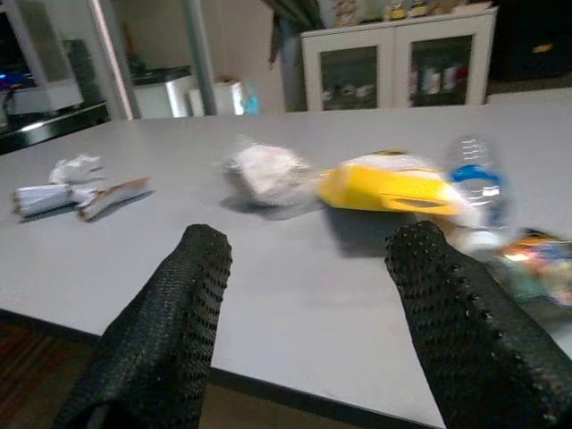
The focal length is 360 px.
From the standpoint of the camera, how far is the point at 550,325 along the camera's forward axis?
0.584 ft

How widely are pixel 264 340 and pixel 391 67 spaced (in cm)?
128.2

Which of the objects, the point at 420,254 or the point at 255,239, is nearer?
the point at 420,254

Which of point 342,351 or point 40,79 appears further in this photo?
point 40,79

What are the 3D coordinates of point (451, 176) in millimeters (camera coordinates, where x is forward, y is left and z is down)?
(285, -134, -27)

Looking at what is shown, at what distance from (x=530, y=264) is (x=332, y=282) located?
121mm

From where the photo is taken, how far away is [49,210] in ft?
1.460

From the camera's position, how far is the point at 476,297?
66 mm

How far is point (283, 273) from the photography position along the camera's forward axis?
0.274 m

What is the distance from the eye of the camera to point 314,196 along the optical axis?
0.363 m

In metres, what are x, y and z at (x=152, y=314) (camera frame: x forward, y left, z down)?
(0.063, 0.023, 0.018)

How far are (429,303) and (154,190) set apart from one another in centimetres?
44.0

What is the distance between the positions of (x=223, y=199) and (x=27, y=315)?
8.34 inches

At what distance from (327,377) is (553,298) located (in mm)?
122

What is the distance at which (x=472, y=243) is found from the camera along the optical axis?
0.226 metres

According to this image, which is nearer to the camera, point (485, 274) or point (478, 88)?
point (485, 274)

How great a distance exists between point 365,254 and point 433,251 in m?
0.209

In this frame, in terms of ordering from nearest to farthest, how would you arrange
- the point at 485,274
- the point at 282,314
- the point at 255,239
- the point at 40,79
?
the point at 485,274 < the point at 282,314 < the point at 255,239 < the point at 40,79

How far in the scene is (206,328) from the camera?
0.077 meters

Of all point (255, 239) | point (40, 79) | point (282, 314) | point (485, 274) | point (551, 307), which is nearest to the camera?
point (485, 274)

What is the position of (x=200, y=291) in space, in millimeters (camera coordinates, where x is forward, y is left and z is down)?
(75, 17, 17)

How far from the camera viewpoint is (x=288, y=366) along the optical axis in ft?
0.651

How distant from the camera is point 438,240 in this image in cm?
8.6
